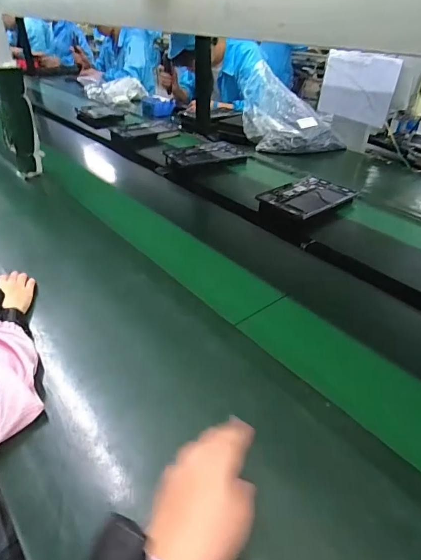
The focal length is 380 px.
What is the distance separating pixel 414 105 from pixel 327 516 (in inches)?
54.86

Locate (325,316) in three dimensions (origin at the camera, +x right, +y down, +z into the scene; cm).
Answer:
(24.3, 7.6, 79.9)

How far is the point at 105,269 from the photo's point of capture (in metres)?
0.80

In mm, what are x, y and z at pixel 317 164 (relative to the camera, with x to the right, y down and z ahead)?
(419, -453, 1497)

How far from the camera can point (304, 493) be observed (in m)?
0.44

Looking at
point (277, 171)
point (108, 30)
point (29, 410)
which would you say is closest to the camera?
point (29, 410)

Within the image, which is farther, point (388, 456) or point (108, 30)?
point (108, 30)

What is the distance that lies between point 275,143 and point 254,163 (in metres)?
0.12

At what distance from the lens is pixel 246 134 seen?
1442 mm

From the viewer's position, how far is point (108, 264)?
31.97 inches

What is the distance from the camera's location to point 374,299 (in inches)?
28.90

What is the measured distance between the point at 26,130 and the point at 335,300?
970mm

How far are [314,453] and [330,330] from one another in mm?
228

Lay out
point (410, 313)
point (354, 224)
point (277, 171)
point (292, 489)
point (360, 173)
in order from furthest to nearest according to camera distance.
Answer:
1. point (360, 173)
2. point (277, 171)
3. point (354, 224)
4. point (410, 313)
5. point (292, 489)

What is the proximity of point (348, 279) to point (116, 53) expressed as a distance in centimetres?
239.5

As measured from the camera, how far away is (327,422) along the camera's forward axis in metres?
0.50

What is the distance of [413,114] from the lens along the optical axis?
1.36 m

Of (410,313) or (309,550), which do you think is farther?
(410,313)

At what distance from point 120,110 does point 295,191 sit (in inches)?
49.59

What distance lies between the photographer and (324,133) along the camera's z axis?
1.41 metres

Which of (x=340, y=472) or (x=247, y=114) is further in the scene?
(x=247, y=114)

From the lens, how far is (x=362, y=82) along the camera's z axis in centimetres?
132.6

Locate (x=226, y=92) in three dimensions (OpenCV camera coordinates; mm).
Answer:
(80, -939, 1905)
